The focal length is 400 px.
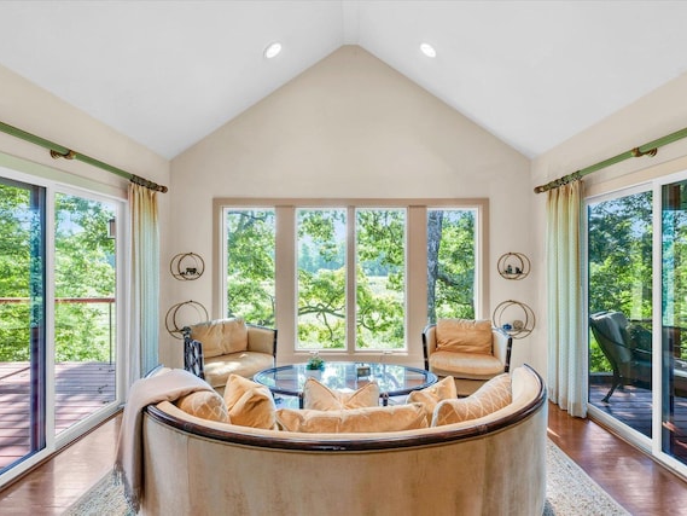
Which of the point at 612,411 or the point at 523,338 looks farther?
the point at 523,338

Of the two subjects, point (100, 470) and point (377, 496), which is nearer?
point (377, 496)

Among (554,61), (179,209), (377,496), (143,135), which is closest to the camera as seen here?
(377,496)

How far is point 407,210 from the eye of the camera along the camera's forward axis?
4944mm

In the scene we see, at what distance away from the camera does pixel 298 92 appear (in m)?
4.87

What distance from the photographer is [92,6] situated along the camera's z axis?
8.32 feet

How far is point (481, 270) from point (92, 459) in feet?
14.2

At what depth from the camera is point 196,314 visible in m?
4.88

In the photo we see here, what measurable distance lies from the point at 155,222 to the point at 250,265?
4.02 feet

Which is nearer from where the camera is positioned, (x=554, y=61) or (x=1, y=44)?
(x=1, y=44)

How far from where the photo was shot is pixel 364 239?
5018mm

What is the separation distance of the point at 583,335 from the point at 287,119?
13.1 ft

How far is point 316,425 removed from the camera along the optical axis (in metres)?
1.59

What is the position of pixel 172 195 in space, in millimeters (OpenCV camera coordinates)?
(-2116, -775, 4894)

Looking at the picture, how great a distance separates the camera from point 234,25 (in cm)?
339

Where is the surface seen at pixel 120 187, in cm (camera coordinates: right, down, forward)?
(-219, -69, 388)

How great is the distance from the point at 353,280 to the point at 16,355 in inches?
130

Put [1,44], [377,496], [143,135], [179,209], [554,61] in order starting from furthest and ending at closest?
[179,209], [143,135], [554,61], [1,44], [377,496]

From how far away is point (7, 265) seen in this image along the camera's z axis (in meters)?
2.70

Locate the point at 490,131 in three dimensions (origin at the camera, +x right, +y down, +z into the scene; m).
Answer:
(1.78, -1.53, 4.83)

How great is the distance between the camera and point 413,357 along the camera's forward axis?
4.94 meters

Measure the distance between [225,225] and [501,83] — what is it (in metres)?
3.45

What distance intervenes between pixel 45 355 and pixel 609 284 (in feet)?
15.4
